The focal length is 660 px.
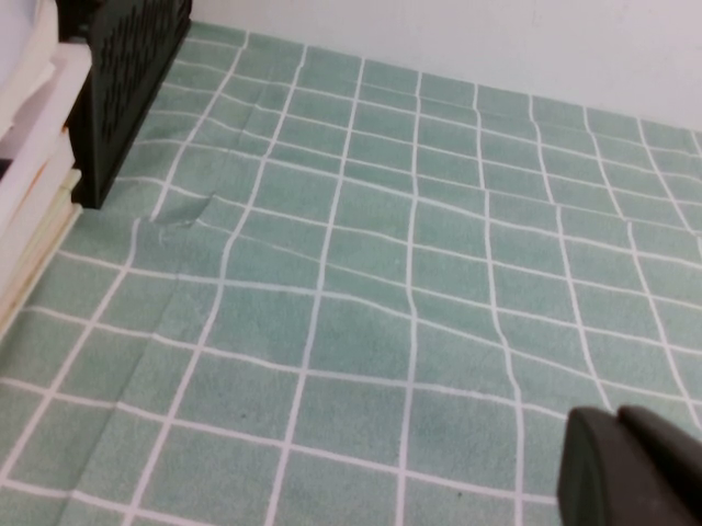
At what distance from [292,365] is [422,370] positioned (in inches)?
2.40

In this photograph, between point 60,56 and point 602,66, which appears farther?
point 602,66

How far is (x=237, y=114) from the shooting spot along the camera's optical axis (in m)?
0.43

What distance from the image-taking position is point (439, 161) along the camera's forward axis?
1.448ft

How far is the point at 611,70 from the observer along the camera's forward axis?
523mm

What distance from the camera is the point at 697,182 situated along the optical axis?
0.49m

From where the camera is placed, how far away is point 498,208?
416 millimetres

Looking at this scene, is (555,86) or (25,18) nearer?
(25,18)

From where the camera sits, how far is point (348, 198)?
0.39 m

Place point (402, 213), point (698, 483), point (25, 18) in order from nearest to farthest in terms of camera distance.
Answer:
point (698, 483), point (25, 18), point (402, 213)

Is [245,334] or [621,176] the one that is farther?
[621,176]

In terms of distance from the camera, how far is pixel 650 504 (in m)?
0.08

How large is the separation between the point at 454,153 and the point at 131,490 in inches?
12.01

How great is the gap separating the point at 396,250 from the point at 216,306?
10.9cm

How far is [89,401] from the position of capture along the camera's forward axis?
0.27m

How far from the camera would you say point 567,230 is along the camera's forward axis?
16.28 inches

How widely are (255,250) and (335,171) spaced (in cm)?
9.3

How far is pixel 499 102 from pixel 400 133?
109 mm

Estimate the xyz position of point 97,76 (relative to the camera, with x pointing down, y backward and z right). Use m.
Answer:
(-0.086, -0.295, -0.108)

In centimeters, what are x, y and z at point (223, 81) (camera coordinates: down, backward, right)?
(-13.1, -46.0, -8.2)

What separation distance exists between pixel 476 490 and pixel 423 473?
2.2 centimetres

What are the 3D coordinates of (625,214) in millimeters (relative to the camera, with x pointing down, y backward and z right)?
(-37, -440, 187)

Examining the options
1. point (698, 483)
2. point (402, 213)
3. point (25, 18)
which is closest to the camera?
point (698, 483)
